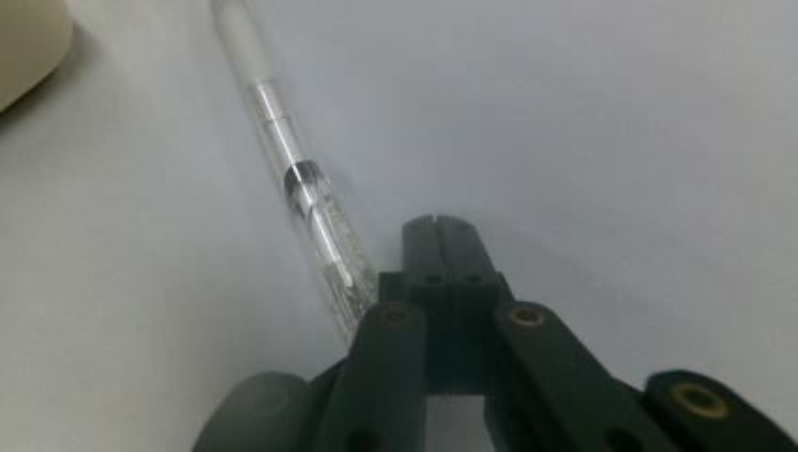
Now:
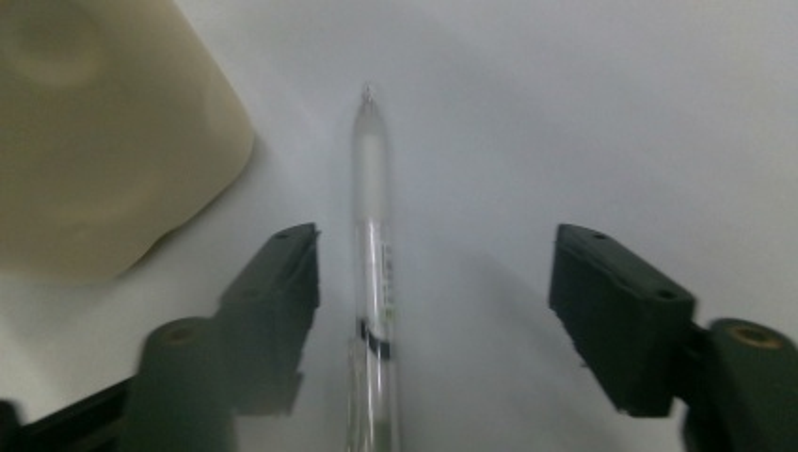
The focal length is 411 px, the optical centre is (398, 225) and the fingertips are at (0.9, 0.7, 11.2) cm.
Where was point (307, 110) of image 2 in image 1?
[148, 3]
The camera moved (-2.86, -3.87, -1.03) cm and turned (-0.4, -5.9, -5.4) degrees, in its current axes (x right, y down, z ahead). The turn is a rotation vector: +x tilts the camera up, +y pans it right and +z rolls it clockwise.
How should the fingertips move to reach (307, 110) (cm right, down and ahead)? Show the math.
Match in image 1: (148, 3)
Lens distortion: small
Without the rotation = (148, 3) rotated by (0.4, 5.9, 5.4) degrees = (222, -9)
Parallax in y = -9 - 110 = -119 px
Pixels from centre = -9 - 225 = -234 px
Depth = (focal length * move down - pixels from centre * move ahead) / parallax = (411 * (-3.87) - (-234) * (-1.03)) / (-119) = (-1590.57 - 241.02) / (-119) = -1831.59 / (-119) = 15.4 cm
Right of the camera = (x - centre x) * depth / focal length = (307 - 398) * 15.4 / 411 = -3.4 cm
Down from the camera = (y - centre y) * depth / focal length = (110 - 225) * 15.4 / 411 = -4.3 cm
From the fingertips = (right, down, depth) - fingertips = (-3.4, -4.3, 15.4) - (0.9, 0.7, 11.2) = (-4.3, -5.0, 4.2) cm
Would the fingertips close on that exact spot? no
